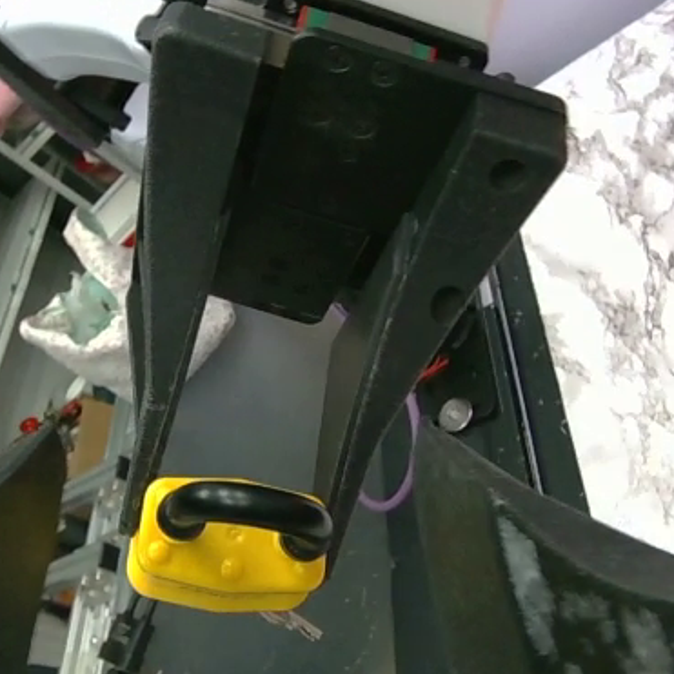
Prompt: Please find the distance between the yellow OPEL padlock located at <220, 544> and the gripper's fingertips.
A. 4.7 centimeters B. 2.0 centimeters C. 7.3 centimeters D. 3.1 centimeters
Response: D

